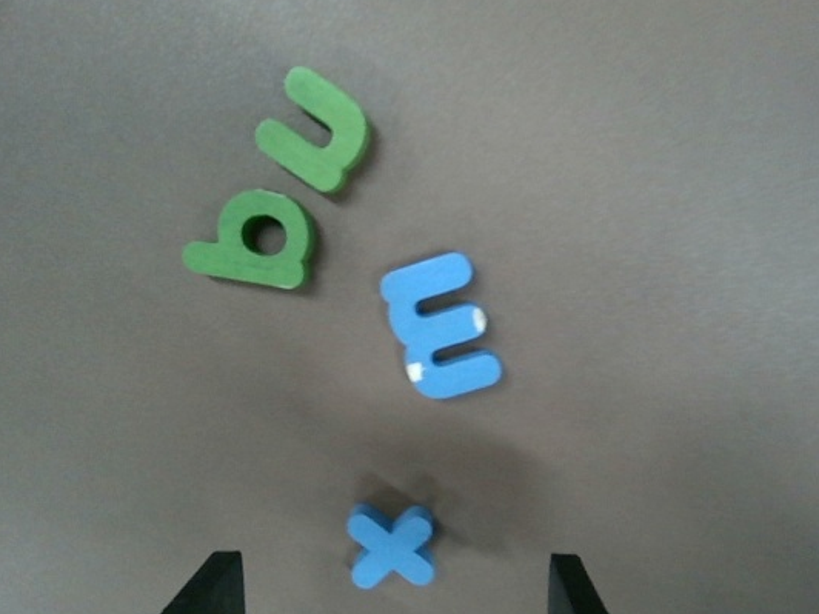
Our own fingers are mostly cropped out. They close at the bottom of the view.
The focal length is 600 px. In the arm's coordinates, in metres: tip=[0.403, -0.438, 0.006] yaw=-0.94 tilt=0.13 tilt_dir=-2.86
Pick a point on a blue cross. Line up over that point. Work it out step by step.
Blue cross: at (394, 547)
Going straight down, the gripper lands at: (398, 577)
Gap right in the picture ~ 0.000 m
Gap up in the picture ~ 0.010 m
Picture right, in the arm's axes = (cos(yaw), sin(yaw)) = (cos(-0.94), sin(-0.94)) = (0.590, -0.808)
Picture up, in the arm's axes = (-sin(yaw), cos(yaw)) = (0.808, 0.590)
Move = gap right * picture right + gap up * picture up = 0.000 * (0.590, -0.808) + 0.010 * (0.808, 0.590) = (0.008, 0.006) m
Goal = tip + move = (0.403, -0.438) + (0.008, 0.006) = (0.411, -0.432) m
Distance to move = sqrt(0.008**2 + 0.006**2) = 0.010 m
Lined up to begin with (within 0.02 m)? 0.010 < 0.02, so yes
